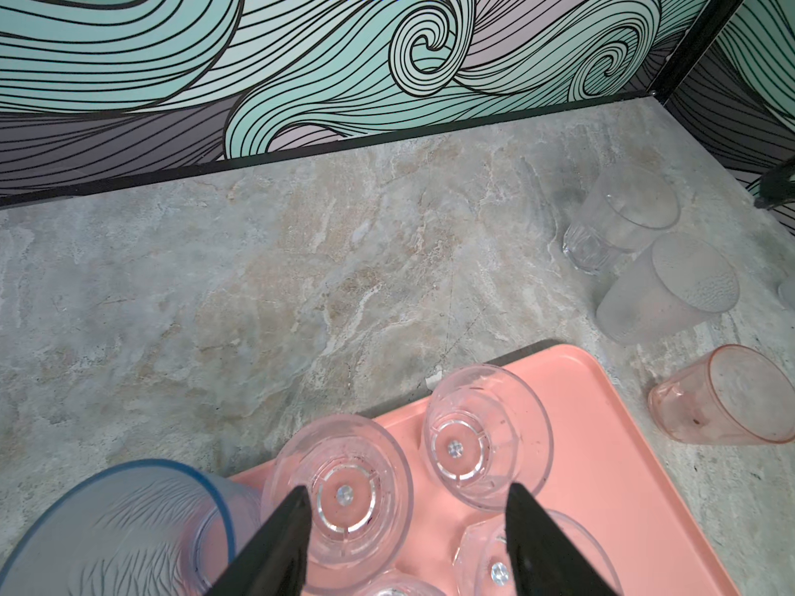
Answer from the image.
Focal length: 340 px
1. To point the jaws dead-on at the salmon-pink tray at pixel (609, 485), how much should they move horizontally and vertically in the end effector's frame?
right: 6.9 inches / down: 7.0 inches
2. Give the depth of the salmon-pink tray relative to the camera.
roughly 11.5 inches
